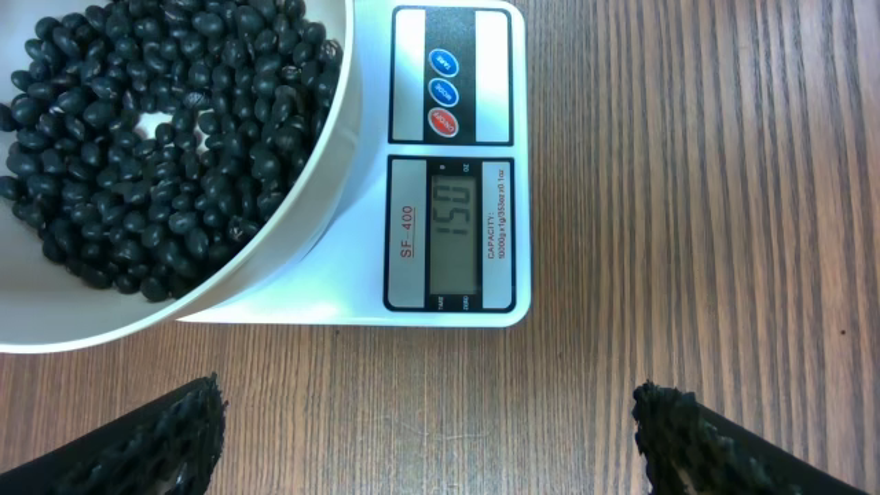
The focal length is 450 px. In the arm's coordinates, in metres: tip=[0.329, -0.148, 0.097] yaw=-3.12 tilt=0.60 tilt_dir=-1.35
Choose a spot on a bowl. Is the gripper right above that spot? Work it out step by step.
Bowl: at (59, 315)
Going straight down, the gripper lands at: (470, 356)
Error right in the image ≈ -0.125 m
Error up in the image ≈ 0.018 m
Image right, in the arm's axes = (cos(yaw), sin(yaw)) = (cos(-3.12), sin(-3.12)) = (-1.000, -0.022)
Image up, in the arm's axes = (-sin(yaw), cos(yaw)) = (0.022, -1.000)
Move = error right × image right + error up × image up = -0.125 × (-1.000, -0.022) + 0.018 × (0.022, -1.000) = (0.125, -0.015) m
Goal = tip + move = (0.329, -0.148) + (0.125, -0.015) = (0.454, -0.163) m
Length of the move = √(0.125² + (-0.015)²) = 0.126 m
Lined up (within 0.02 m)? 0.126 ≥ 0.02, so no
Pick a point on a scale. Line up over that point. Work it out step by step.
Scale: at (417, 261)
Going straight down, the gripper lands at: (470, 356)
Error right in the image ≈ -0.021 m
Error up in the image ≈ 0.041 m
Image right, in the arm's axes = (cos(yaw), sin(yaw)) = (cos(-3.12), sin(-3.12)) = (-1.000, -0.022)
Image up, in the arm's axes = (-sin(yaw), cos(yaw)) = (0.022, -1.000)
Move = error right × image right + error up × image up = -0.021 × (-1.000, -0.022) + 0.041 × (0.022, -1.000) = (0.022, -0.041) m
Goal = tip + move = (0.329, -0.148) + (0.022, -0.041) = (0.351, -0.189) m
Length of the move = √(0.022² + (-0.041)²) = 0.047 m
Lined up before moving (within 0.02 m)? 0.047 ≥ 0.02, so no
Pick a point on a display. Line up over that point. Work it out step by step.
Display: at (454, 187)
Going straight down, the gripper lands at: (470, 356)
Error right in the image ≈ -0.005 m
Error up in the image ≈ 0.074 m
Image right, in the arm's axes = (cos(yaw), sin(yaw)) = (cos(-3.12), sin(-3.12)) = (-1.000, -0.022)
Image up, in the arm's axes = (-sin(yaw), cos(yaw)) = (0.022, -1.000)
Move = error right × image right + error up × image up = -0.005 × (-1.000, -0.022) + 0.074 × (0.022, -1.000) = (0.007, -0.074) m
Goal = tip + move = (0.329, -0.148) + (0.007, -0.074) = (0.336, -0.222) m
Length of the move = √(0.007² + (-0.074)²) = 0.074 m
Lined up before moving (within 0.02 m)? 0.074 ≥ 0.02, so no
